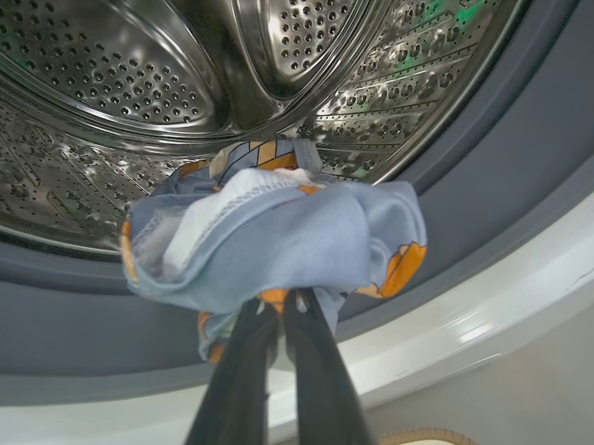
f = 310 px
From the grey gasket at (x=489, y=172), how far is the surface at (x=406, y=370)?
14.9 centimeters
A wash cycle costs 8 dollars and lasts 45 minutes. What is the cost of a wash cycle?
8 dollars
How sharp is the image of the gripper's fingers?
The gripper's fingers look blurry and out of focus.
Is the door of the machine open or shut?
Open
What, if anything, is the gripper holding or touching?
It is holding a crumpled piece of blue fabric with orange and white parts.
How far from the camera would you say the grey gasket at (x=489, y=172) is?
14.6 centimeters
